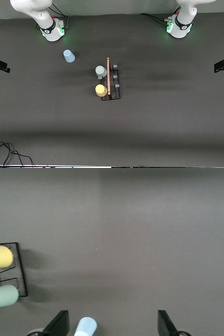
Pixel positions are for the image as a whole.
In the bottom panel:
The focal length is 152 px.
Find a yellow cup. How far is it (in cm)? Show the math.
Location: (3, 256)
Edges: (3, 246), (3, 267)
Span in the image = 267 - 246 = 21 px
Real span ≈ 7.4 cm
Depth = focal length · real span / span in the image = 152 · 7.4 / 21 = 53.6 cm
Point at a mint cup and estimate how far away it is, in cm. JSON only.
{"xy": [5, 295], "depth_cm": 49.8}
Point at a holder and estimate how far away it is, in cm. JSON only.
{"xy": [12, 269], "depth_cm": 61.0}
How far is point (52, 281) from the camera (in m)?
0.61
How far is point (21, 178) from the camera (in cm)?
53.0
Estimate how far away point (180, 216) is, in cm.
52.0
